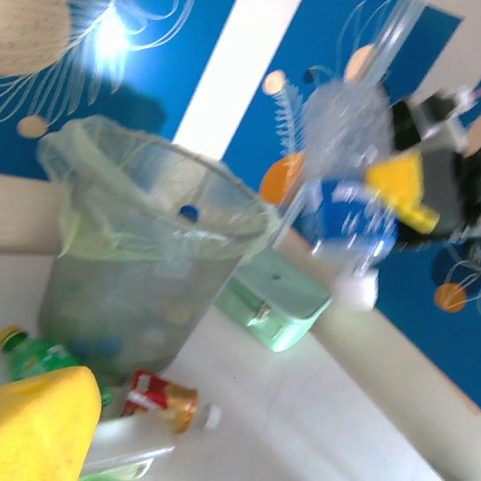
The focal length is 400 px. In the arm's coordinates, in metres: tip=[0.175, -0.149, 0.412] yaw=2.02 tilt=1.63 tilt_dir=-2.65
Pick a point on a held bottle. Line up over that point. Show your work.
Held bottle: at (353, 191)
Where the gripper would land: below the picture
Error right in the picture: about 0.035 m
Error up in the picture: about 0.188 m
Picture right, in the arm's axes = (cos(yaw), sin(yaw)) = (cos(2.02), sin(2.02)) = (-0.434, 0.901)
Picture up, in the arm's axes = (-sin(yaw), cos(yaw)) = (-0.901, -0.434)
Move = error right * picture right + error up * picture up = 0.035 * (-0.434, 0.901) + 0.188 * (-0.901, -0.434) = (-0.185, -0.050) m
New position = tip + move = (0.175, -0.149) + (-0.185, -0.050) = (-0.010, -0.199) m
Distance to move = sqrt((-0.185)^2 + (-0.050)^2) = 0.192 m
Lined up before moving (within 0.02 m)? 0.192 >= 0.02, so no
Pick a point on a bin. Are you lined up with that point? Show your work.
Bin: at (138, 252)
Where the gripper would land: below the picture
Error right in the picture: about -0.097 m
Error up in the picture: about 0.311 m
Picture right, in the arm's axes = (cos(yaw), sin(yaw)) = (cos(2.02), sin(2.02)) = (-0.434, 0.901)
Picture up, in the arm's axes = (-sin(yaw), cos(yaw)) = (-0.901, -0.434)
Move = error right * picture right + error up * picture up = -0.097 * (-0.434, 0.901) + 0.311 * (-0.901, -0.434) = (-0.238, -0.222) m
New position = tip + move = (0.175, -0.149) + (-0.238, -0.222) = (-0.063, -0.371) m
Distance to move = sqrt((-0.238)^2 + (-0.222)^2) = 0.325 m
Lined up (within 0.02 m)? 0.325 >= 0.02, so no
